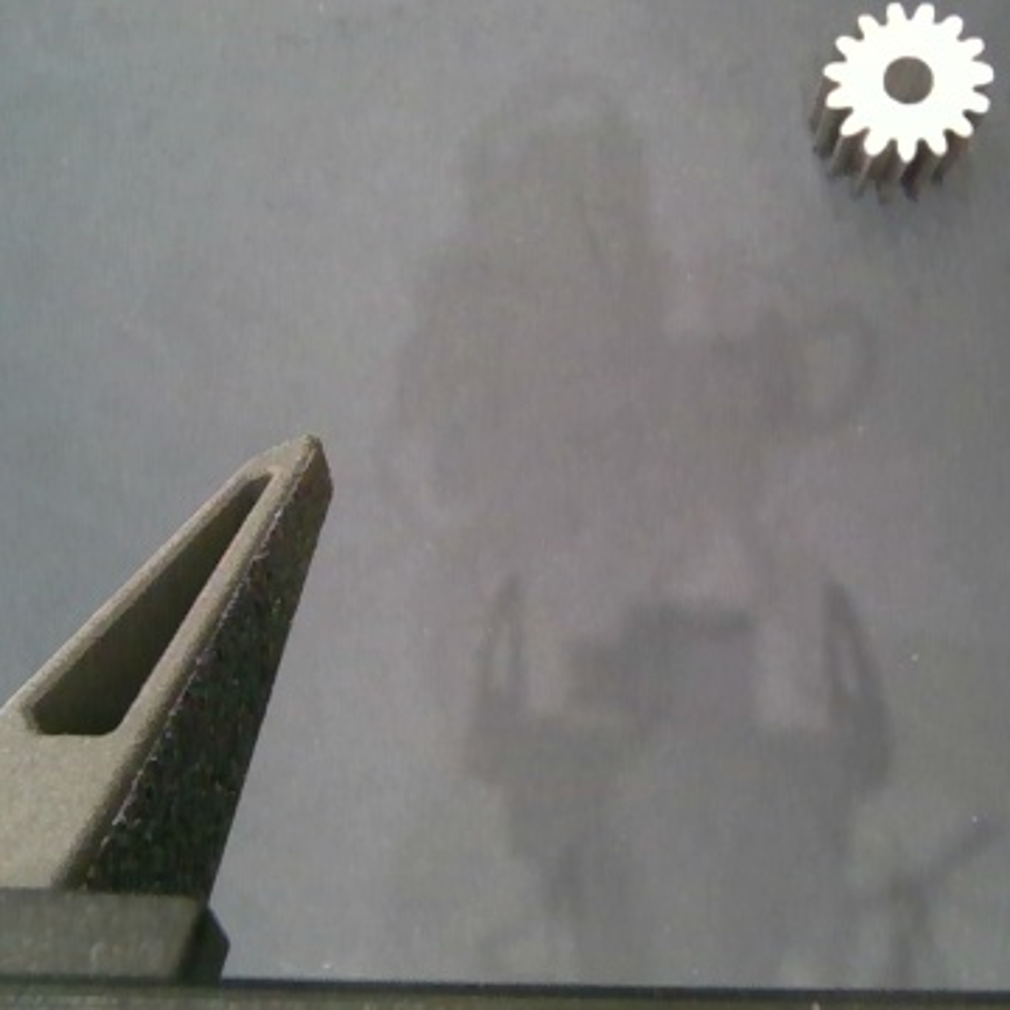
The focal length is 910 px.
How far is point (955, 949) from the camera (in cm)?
28.6
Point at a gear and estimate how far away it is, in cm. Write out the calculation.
Pixel: (901, 102)
Edge pixels: (838, 62), (967, 142)
Size in pixels = √((967 − 838)² + (142 − 62)²) = 152 px
Real size ≈ 4.7 cm
Distance from the camera = focal length × real size / size in pixels = 910 × 4.7 / 152 = 28.1 cm
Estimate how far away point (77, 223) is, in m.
0.322
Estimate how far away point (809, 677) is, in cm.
29.6
